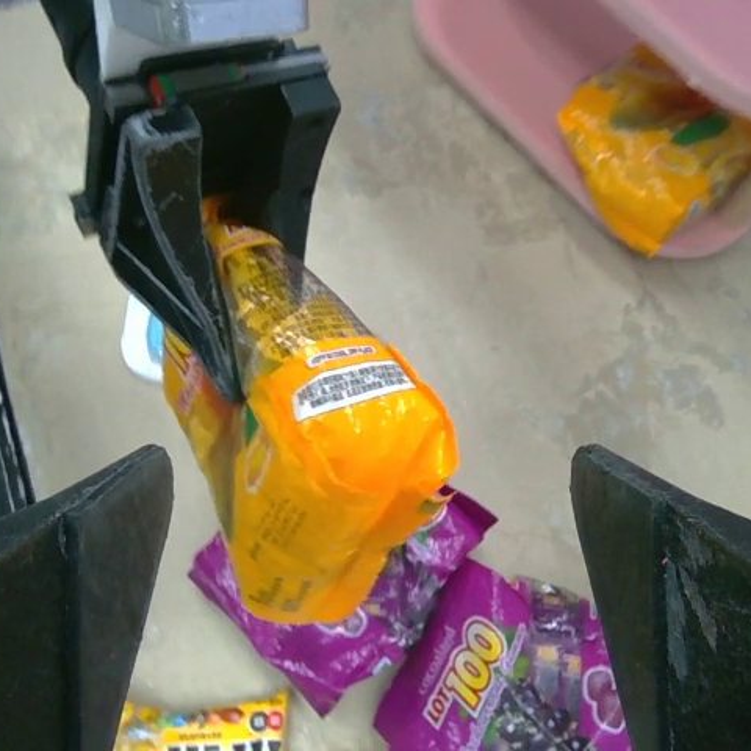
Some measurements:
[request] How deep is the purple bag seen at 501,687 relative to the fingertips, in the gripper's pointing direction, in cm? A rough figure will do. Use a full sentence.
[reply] Only counting the approach direction, the purple bag seen at 501,687 is forward of the fingertip plane by 3cm.
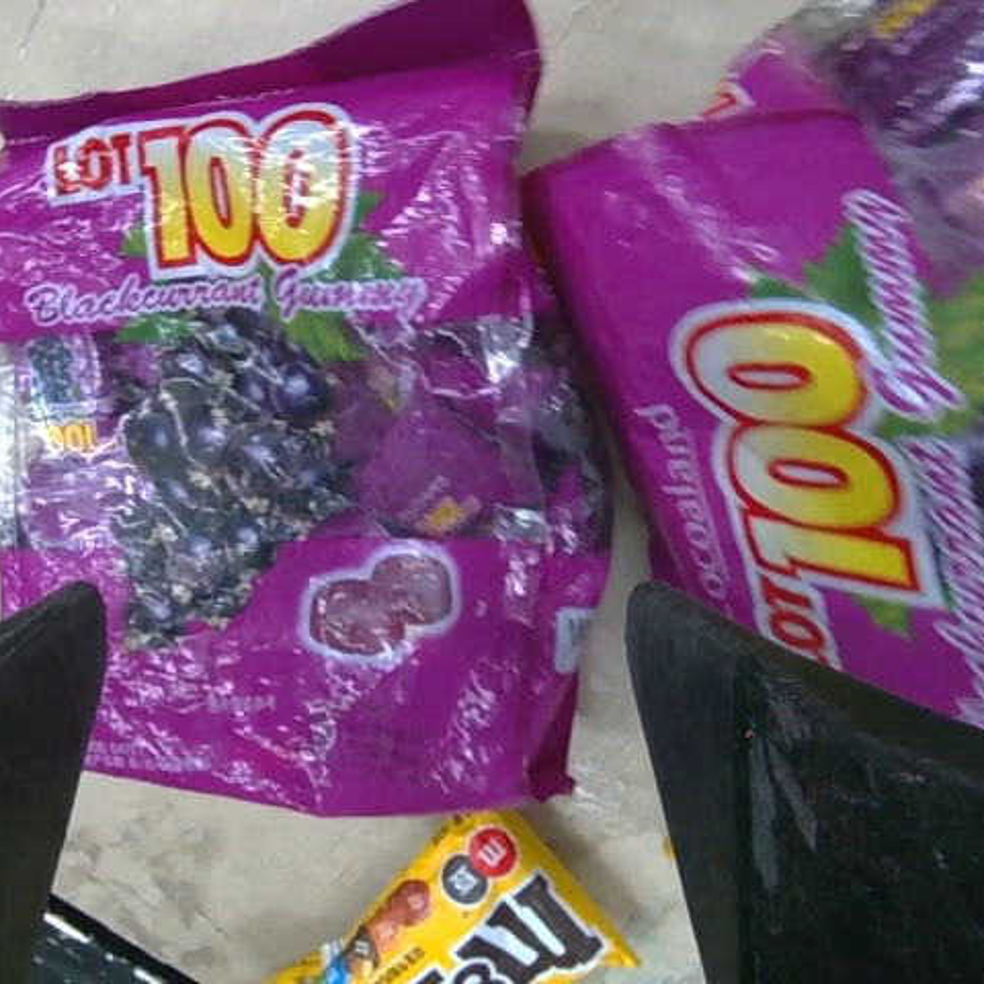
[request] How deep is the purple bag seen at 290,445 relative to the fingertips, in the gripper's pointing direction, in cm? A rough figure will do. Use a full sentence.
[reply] Only counting the approach direction, the purple bag seen at 290,445 is forward of the fingertip plane by 5cm.
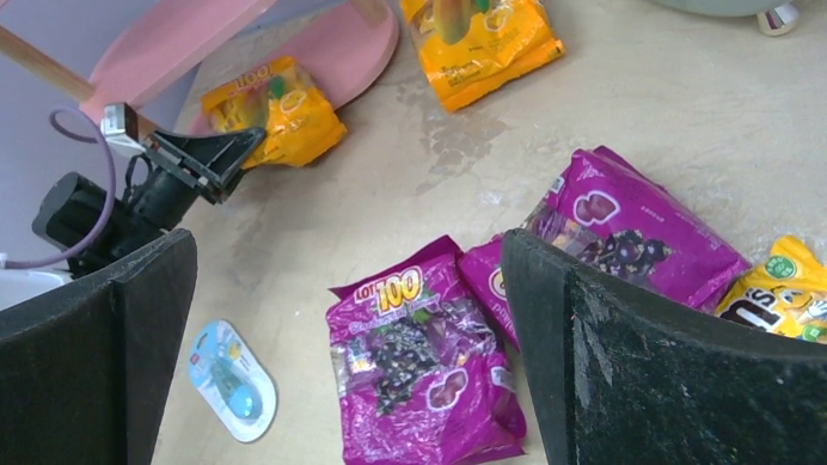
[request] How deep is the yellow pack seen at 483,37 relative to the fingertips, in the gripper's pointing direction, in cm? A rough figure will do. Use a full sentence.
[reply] Only counting the approach direction, the yellow pack seen at 483,37 is forward of the fingertip plane by 36cm.
